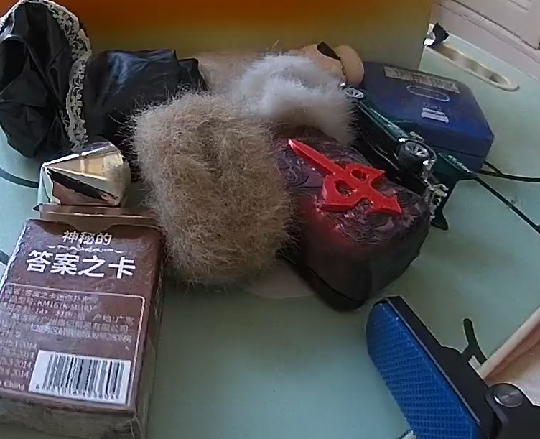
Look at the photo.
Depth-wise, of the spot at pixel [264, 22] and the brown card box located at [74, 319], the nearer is the brown card box located at [74, 319].
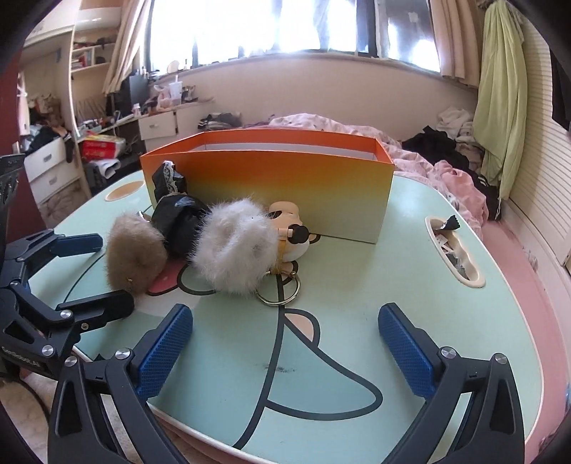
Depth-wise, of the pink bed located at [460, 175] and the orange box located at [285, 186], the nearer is the orange box.
